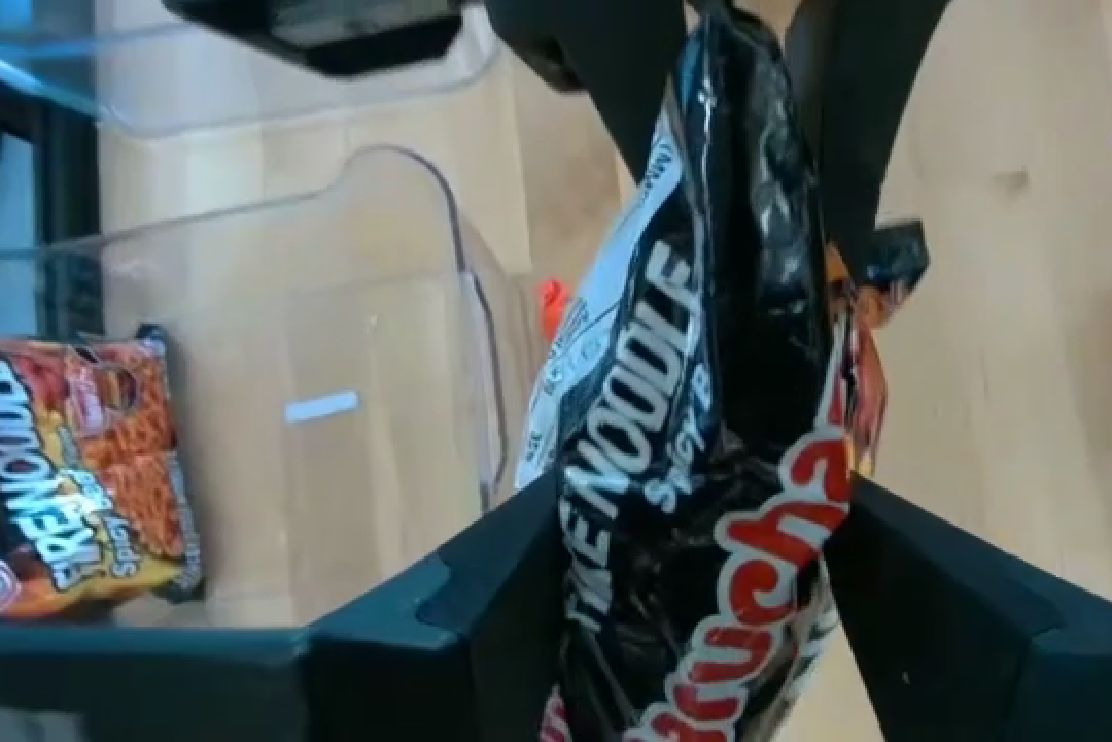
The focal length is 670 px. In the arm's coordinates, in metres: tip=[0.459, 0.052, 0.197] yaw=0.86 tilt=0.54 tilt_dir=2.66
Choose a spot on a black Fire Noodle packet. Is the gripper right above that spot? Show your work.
Black Fire Noodle packet: at (713, 413)
Where the gripper would land: (695, 493)
Error right in the image ≈ 0.004 m
Error up in the image ≈ 0.010 m
Image right, in the arm's axes = (cos(yaw), sin(yaw)) = (cos(0.86), sin(0.86)) = (0.652, 0.758)
Image up, in the arm's axes = (-sin(yaw), cos(yaw)) = (-0.758, 0.652)
Move = error right × image right + error up × image up = 0.004 × (0.652, 0.758) + 0.010 × (-0.758, 0.652) = (-0.005, 0.010) m
Goal = tip + move = (0.459, 0.052) + (-0.005, 0.010) = (0.454, 0.062) m
Distance to move = √((-0.005)² + 0.010²) = 0.011 m
Lined up (within 0.02 m)? 0.011 < 0.02, so yes
